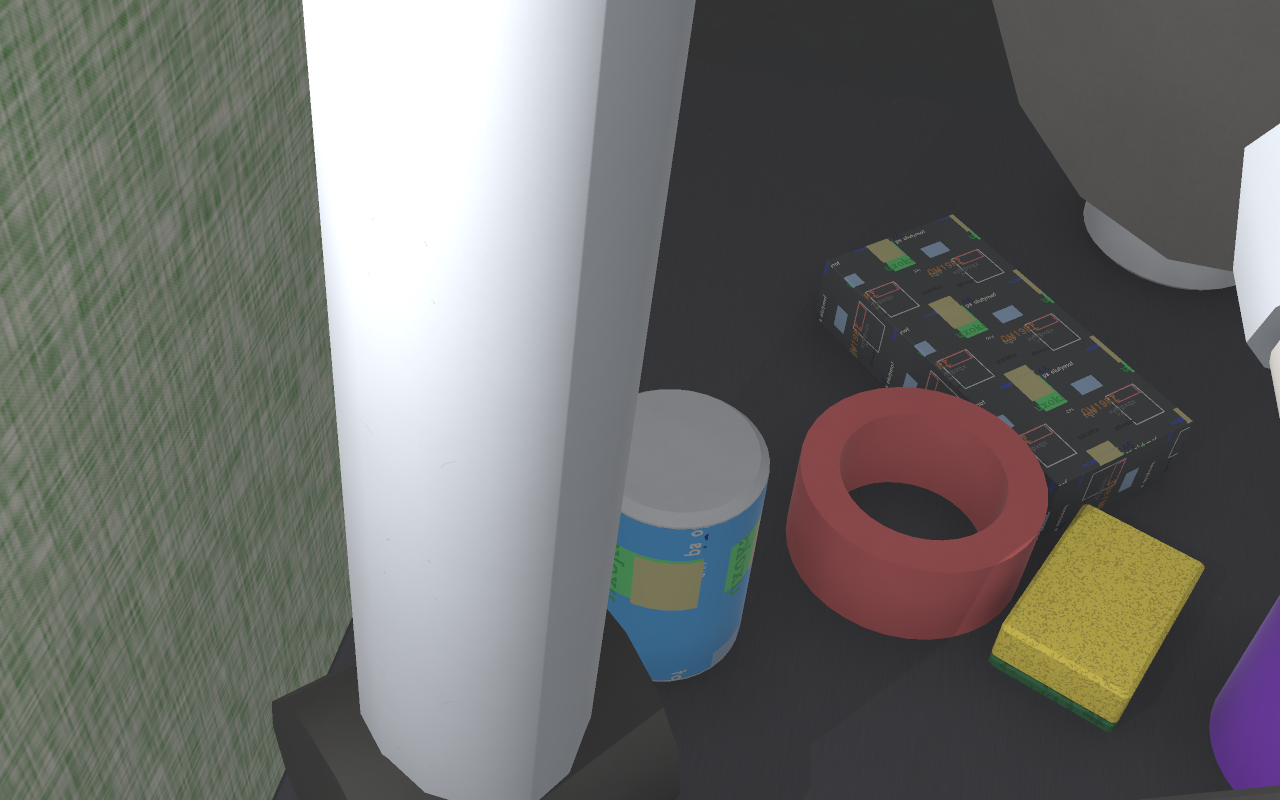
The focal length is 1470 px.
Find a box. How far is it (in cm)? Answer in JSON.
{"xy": [1002, 360], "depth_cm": 72.8}
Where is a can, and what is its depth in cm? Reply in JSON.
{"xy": [687, 530], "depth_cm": 55.4}
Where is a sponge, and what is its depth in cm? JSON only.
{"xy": [1095, 616], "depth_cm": 63.5}
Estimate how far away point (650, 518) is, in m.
0.554
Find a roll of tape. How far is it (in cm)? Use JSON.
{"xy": [890, 562], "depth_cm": 62.3}
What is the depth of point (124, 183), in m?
0.723
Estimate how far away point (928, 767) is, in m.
0.609
